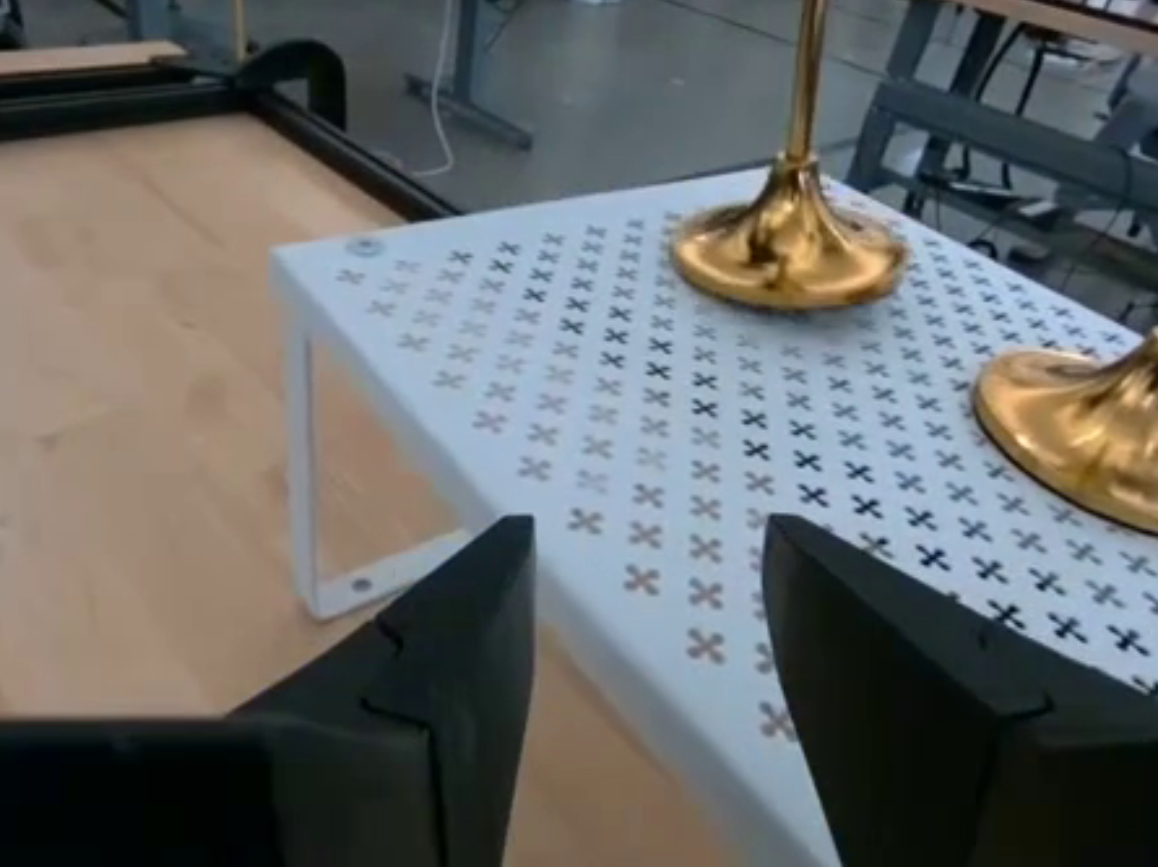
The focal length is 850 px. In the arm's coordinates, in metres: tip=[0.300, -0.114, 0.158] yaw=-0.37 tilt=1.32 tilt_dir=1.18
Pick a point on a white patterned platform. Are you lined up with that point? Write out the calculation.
White patterned platform: pixel (615, 407)
Where the gripper would land if lowered straight down: (603, 728)
Error right in the picture ≈ 0.004 m
Error up in the picture ≈ 0.073 m
Picture right, in the arm's axes = (cos(yaw), sin(yaw)) = (cos(-0.37), sin(-0.37)) = (0.932, -0.362)
Picture up, in the arm's axes = (-sin(yaw), cos(yaw)) = (0.362, 0.932)
Move = error right × picture right + error up × picture up = 0.004 × (0.932, -0.362) + 0.073 × (0.362, 0.932) = (0.030, 0.067) m
Goal = tip + move = (0.300, -0.114) + (0.030, 0.067) = (0.330, -0.047) m
Distance to move = √(0.030² + 0.067²) = 0.073 m
Lined up (within 0.02 m)? 0.073 ≥ 0.02, so no
